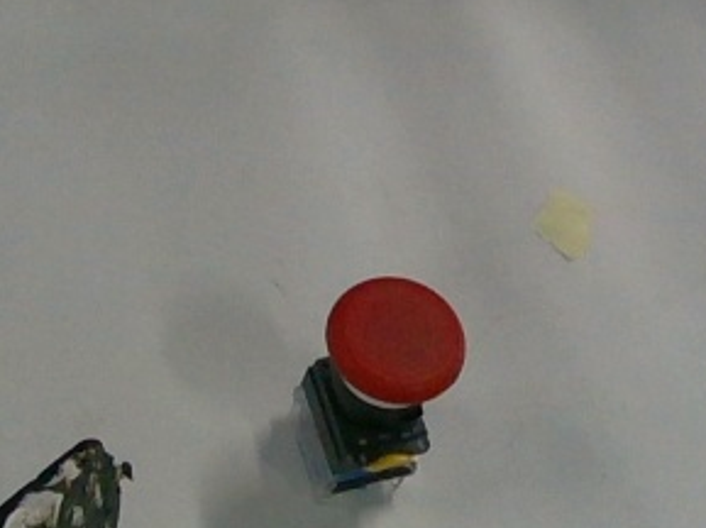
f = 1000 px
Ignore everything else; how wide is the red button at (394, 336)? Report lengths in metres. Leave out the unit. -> 0.037
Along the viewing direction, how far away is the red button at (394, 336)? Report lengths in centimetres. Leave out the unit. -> 26.3
